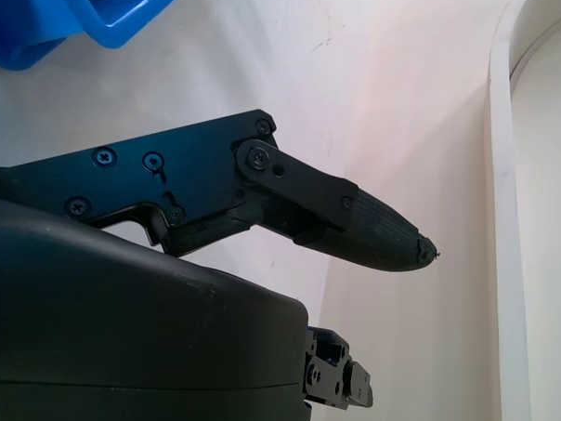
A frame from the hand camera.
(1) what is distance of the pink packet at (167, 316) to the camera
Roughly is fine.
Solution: I can't tell, because I don't see any pink packet.
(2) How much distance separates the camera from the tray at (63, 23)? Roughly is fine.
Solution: 15 cm
